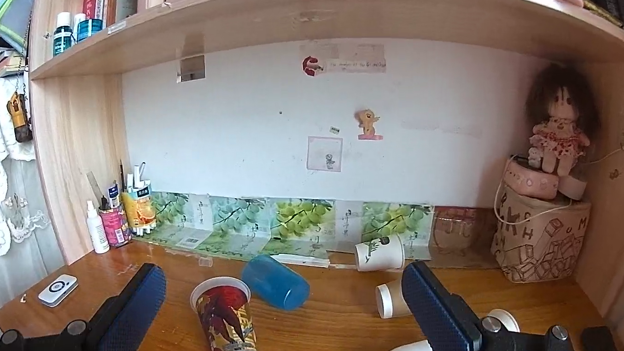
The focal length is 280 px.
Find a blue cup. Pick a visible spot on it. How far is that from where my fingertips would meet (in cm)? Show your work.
Where the fingertips would meet: pixel (287, 260), depth ≈ 12.9 cm
Blue cup: pixel (275, 282), depth ≈ 41.8 cm
Forward = object depth − fingertip depth = 41.8 − 12.9 = 28.9 cm
Right of the fingertips ≈ -1.5 cm
Down from the fingertips ≈ 11.8 cm
Total distance = √(forward² + right² + down²) = √(28.9² + (-1.5)² + 11.8²) = 31.3 cm
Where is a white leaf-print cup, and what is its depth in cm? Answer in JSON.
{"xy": [380, 252], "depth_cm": 48.4}
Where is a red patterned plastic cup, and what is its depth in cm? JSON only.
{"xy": [228, 320], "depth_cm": 31.7}
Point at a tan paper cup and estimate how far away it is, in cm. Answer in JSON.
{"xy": [391, 300], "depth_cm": 36.2}
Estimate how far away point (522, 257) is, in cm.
37.1
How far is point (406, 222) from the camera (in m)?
0.563
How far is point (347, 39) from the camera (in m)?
0.497
